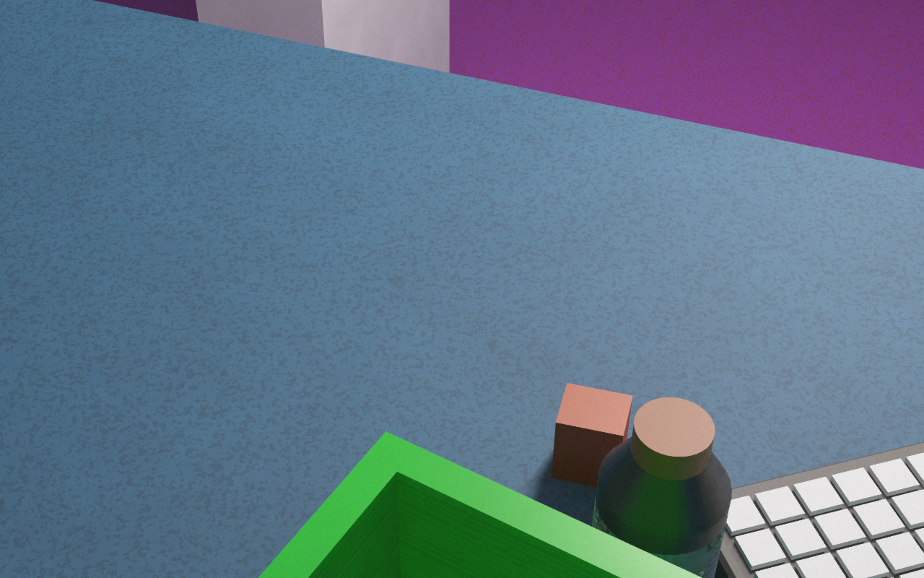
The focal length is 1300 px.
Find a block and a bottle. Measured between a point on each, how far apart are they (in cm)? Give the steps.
Block: at (587, 432), depth ≈ 57.9 cm
Bottle: at (667, 487), depth ≈ 48.4 cm
Difference across the image ≈ 2.3 cm
Depth difference = 57.9 - 48.4 = 9.5 cm
Distance = √(difference across the image² + depth difference²) = √(2.3² + 9.5²) = 9.8 cm
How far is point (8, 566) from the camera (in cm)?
56.4
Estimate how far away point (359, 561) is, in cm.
38.3
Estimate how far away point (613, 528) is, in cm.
49.9
